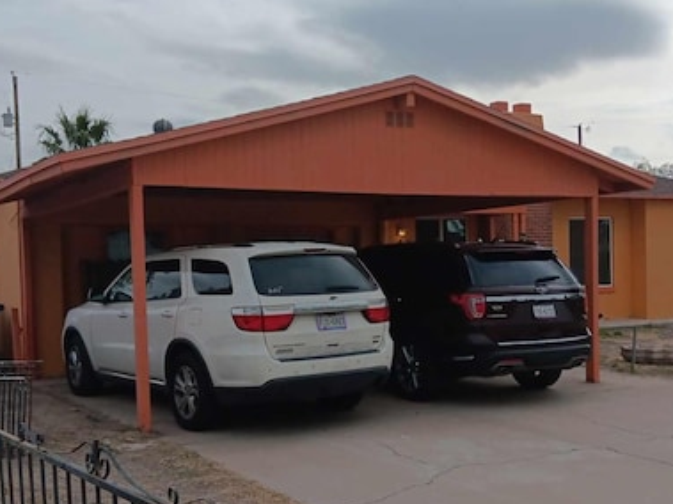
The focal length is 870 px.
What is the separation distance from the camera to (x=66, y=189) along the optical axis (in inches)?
400

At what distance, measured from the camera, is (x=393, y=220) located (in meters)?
14.5

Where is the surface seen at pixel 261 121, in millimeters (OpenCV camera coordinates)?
(-732, -1278, 8619)

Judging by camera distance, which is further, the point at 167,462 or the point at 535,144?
the point at 535,144

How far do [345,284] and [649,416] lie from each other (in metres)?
3.39

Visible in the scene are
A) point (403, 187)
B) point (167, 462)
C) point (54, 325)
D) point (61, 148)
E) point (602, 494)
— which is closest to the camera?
point (602, 494)

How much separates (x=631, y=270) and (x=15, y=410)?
15.4 metres

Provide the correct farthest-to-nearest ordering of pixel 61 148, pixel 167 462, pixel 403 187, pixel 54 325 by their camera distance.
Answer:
pixel 61 148, pixel 54 325, pixel 403 187, pixel 167 462

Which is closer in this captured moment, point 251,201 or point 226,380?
point 226,380

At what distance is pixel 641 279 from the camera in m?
19.5

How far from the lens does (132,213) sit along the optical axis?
27.1 feet

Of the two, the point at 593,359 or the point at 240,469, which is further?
the point at 593,359

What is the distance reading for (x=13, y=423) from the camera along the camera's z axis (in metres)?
7.40

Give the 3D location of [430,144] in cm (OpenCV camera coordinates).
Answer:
(106, -121, 987)

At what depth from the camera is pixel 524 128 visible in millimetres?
10251

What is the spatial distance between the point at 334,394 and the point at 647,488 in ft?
9.82

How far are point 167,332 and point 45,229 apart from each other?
173 inches

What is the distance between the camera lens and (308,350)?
782 cm

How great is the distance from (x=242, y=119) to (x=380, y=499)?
164 inches

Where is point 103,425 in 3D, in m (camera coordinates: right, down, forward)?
(-2.33, 1.73, 8.62)

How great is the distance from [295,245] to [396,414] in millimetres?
2149

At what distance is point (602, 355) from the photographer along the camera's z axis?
13891mm

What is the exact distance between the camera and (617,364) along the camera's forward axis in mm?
12635
